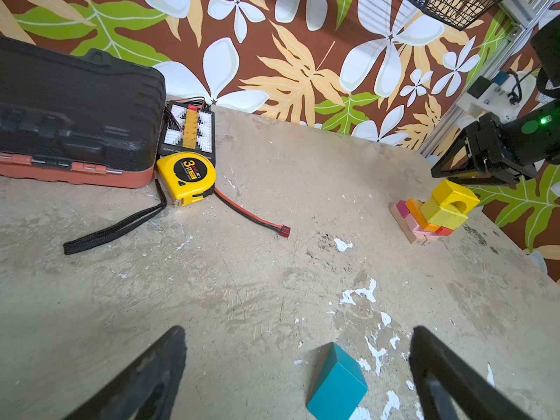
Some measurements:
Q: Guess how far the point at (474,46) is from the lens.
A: 23.2 inches
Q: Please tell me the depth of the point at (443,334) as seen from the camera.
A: 10.9 inches
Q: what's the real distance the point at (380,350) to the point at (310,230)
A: 5.9 inches
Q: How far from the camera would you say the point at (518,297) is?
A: 15.2 inches
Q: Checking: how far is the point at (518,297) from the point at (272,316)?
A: 18.3 inches
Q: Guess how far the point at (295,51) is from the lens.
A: 18.8 inches
